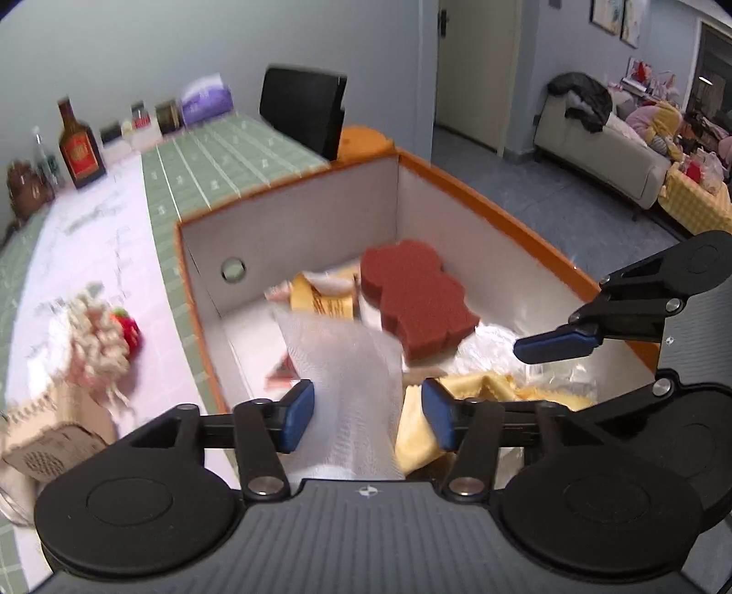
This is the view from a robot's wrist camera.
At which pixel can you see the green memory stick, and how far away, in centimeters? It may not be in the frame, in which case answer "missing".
missing
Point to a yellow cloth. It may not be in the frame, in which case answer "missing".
<503, 389>
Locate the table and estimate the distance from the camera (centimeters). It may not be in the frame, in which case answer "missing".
<220, 159>, 57.9 centimetres
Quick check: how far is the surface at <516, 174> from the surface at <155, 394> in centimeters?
236.1 centimetres
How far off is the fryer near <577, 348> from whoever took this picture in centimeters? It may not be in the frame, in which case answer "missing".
missing
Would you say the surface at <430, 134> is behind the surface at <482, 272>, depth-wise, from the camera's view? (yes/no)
yes
